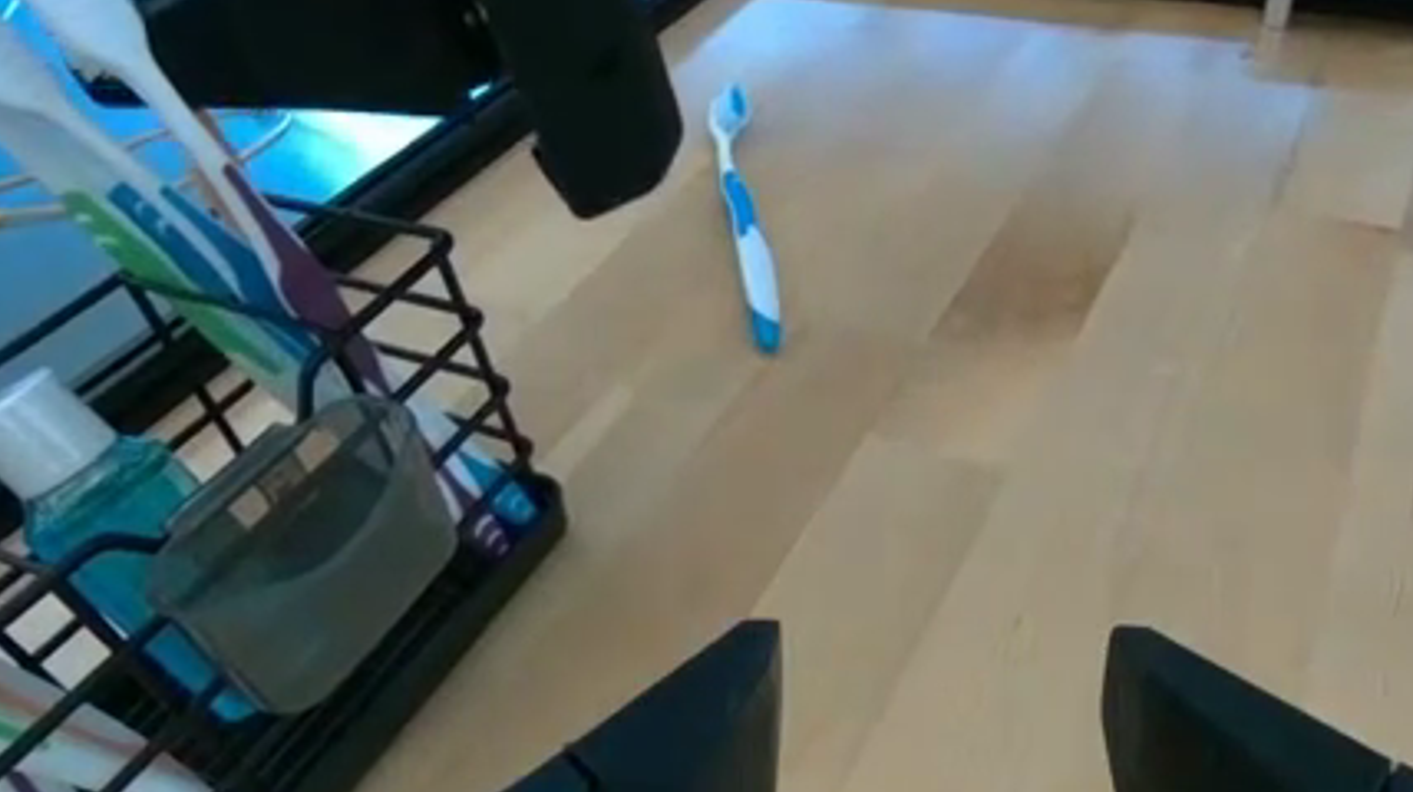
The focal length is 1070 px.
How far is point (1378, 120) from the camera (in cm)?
45.7
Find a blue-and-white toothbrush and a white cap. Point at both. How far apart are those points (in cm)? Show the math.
Blue-and-white toothbrush: pixel (734, 110), depth ≈ 48.6 cm
White cap: pixel (34, 437), depth ≈ 22.9 cm
Gap in the image plane ≈ 20.3 cm
Depth gap = 48.6 - 22.9 = 25.7 cm
Distance = √(gap in the image plane² + depth gap²) = √(20.3² + 25.7²) = 32.8 cm
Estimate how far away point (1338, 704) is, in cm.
26.1
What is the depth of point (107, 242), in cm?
23.8
